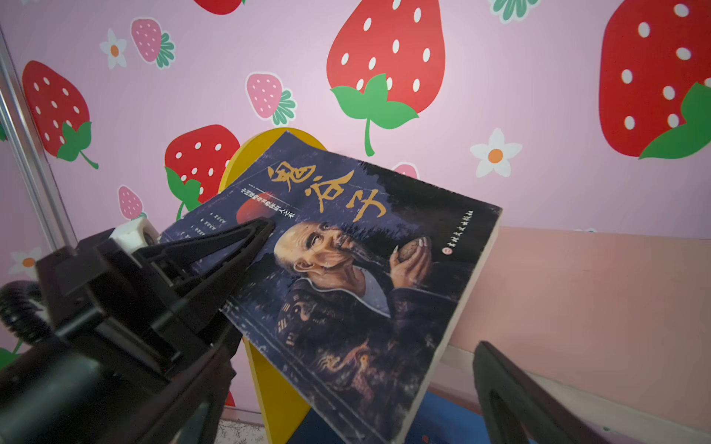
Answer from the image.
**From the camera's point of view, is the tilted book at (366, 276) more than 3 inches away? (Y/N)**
Y

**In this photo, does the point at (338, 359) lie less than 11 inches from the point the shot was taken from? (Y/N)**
Y

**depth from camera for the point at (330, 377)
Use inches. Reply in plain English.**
Relative to the camera, the point at (330, 377) sits at a depth of 4 inches.

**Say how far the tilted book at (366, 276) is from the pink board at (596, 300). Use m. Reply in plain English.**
The vector from the tilted book at (366, 276) to the pink board at (596, 300) has a length of 0.14 meters.

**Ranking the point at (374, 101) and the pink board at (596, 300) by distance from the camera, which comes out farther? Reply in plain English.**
When the point at (374, 101) and the pink board at (596, 300) are compared by camera distance, the farther is the point at (374, 101).

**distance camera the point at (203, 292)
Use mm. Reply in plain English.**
The point at (203, 292) has a depth from the camera of 130 millimeters.

